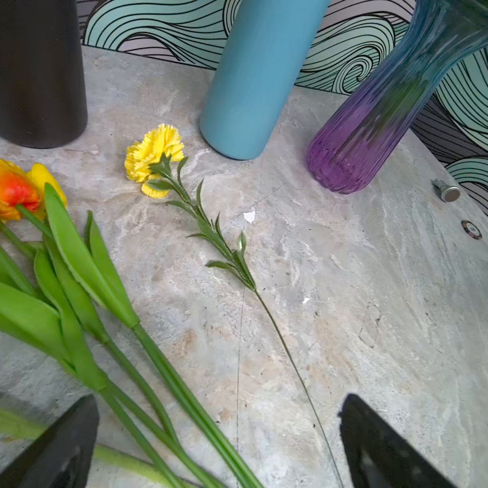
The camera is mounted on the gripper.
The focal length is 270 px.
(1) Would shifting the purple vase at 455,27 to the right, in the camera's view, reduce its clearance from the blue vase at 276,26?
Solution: No.
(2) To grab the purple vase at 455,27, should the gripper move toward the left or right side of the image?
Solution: Right.
